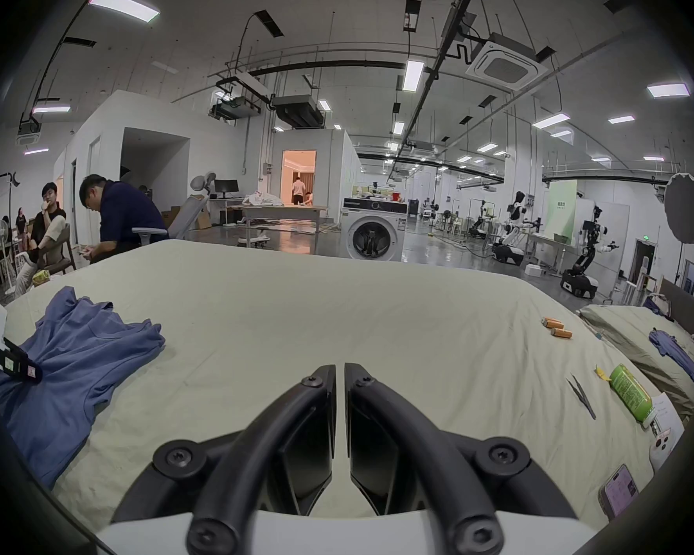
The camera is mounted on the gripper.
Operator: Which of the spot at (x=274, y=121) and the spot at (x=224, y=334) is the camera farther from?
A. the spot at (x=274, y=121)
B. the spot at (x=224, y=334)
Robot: A
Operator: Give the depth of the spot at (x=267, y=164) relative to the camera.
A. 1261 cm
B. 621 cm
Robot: B
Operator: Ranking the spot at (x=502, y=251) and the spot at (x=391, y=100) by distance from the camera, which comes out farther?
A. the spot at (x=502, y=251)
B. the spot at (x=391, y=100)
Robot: B
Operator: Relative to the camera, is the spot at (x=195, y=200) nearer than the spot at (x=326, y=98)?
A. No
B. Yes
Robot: B
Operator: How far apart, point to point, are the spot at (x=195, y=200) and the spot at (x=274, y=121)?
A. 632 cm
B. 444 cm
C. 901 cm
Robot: A
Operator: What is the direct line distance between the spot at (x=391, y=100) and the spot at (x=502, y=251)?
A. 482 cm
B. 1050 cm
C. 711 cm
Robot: C
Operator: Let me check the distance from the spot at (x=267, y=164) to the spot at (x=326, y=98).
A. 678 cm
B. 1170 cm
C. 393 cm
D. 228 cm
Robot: C
